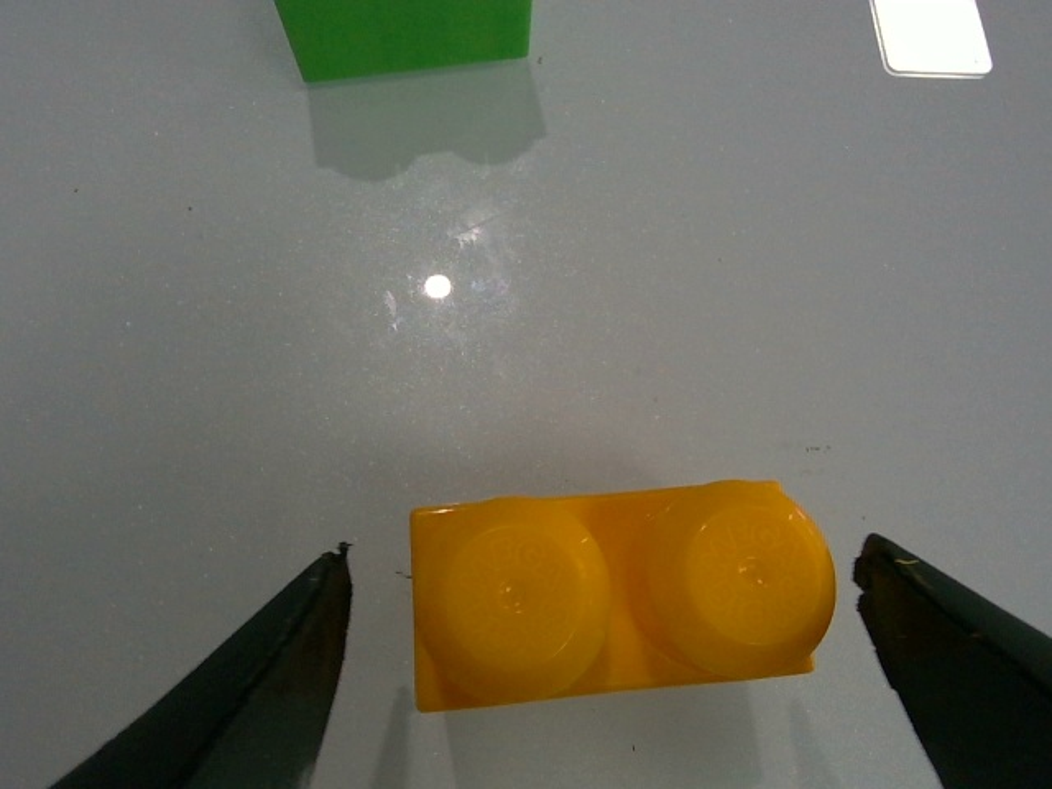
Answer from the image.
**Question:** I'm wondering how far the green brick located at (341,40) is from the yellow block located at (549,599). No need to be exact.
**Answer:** 15 centimeters

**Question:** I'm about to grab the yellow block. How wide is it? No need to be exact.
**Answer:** 3 centimeters

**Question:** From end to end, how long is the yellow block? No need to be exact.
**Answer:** 6 centimeters

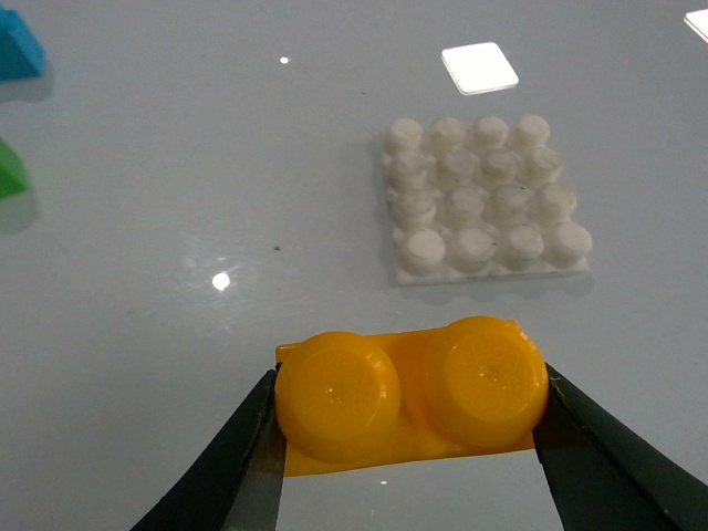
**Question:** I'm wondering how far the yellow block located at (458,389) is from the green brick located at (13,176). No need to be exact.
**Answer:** 34 centimeters

